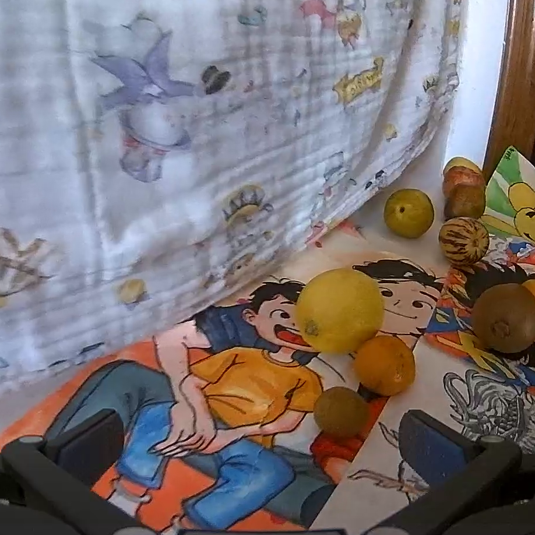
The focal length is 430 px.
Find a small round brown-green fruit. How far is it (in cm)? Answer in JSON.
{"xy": [505, 312], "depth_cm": 27.9}
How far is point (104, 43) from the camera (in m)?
0.138
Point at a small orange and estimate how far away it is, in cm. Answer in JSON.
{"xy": [385, 368], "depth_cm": 24.6}
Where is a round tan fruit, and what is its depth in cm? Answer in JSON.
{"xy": [463, 236], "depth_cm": 38.7}
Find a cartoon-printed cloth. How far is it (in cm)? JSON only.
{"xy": [61, 126], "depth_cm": 14.1}
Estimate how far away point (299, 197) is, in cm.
28.7
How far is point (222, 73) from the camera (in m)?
0.188
